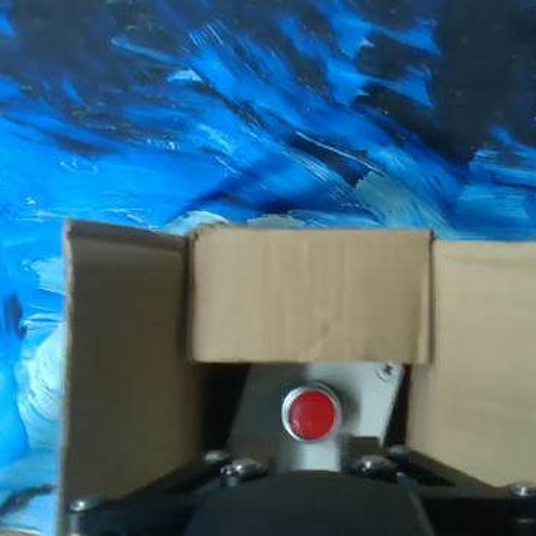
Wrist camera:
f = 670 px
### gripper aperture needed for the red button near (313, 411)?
Just about 2.3 centimeters.

